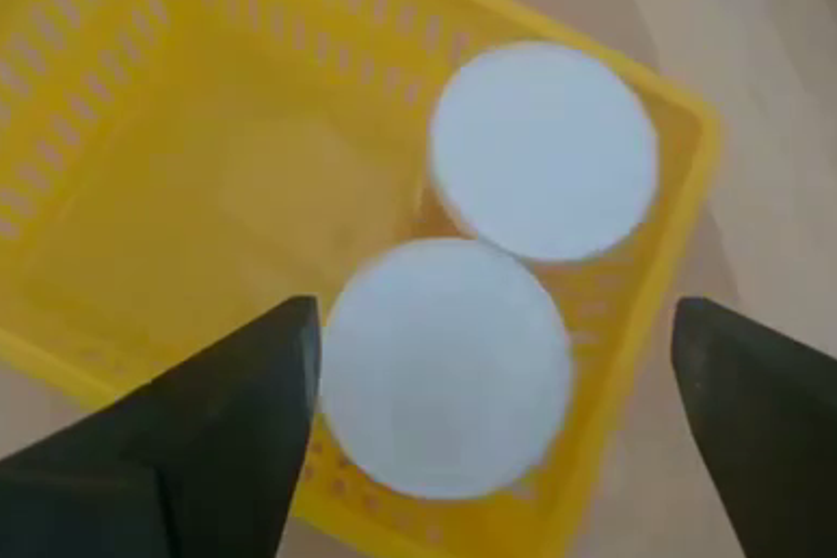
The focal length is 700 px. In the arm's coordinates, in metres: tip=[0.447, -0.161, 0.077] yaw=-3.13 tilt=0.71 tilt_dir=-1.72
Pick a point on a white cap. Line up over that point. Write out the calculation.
White cap: at (448, 342)
Where the gripper would land: (477, 356)
Error right in the picture: about -0.005 m
Error up in the picture: about 0.002 m
Picture right, in the arm's axes = (cos(yaw), sin(yaw)) = (cos(-3.13), sin(-3.13)) = (-1.000, -0.012)
Picture up, in the arm's axes = (-sin(yaw), cos(yaw)) = (0.012, -1.000)
Move = error right * picture right + error up * picture up = -0.005 * (-1.000, -0.012) + 0.002 * (0.012, -1.000) = (0.005, -0.002) m
Target = tip + move = (0.447, -0.161) + (0.005, -0.002) = (0.452, -0.163) m
Length of the move = sqrt(0.005^2 + (-0.002)^2) = 0.005 m
Lined up to begin with (within 0.02 m)? 0.005 < 0.02, so yes
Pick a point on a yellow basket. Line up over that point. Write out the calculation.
Yellow basket: at (126, 167)
Where the gripper would land: (477, 356)
Error right in the picture: about -0.081 m
Error up in the picture: about 0.059 m
Picture right, in the arm's axes = (cos(yaw), sin(yaw)) = (cos(-3.13), sin(-3.13)) = (-1.000, -0.012)
Picture up, in the arm's axes = (-sin(yaw), cos(yaw)) = (0.012, -1.000)
Move = error right * picture right + error up * picture up = -0.081 * (-1.000, -0.012) + 0.059 * (0.012, -1.000) = (0.082, -0.058) m
Target = tip + move = (0.447, -0.161) + (0.082, -0.058) = (0.529, -0.219) m
Length of the move = sqrt(0.082^2 + (-0.058)^2) = 0.100 m
Lined up to begin with (within 0.02 m)? 0.100 >= 0.02, so no
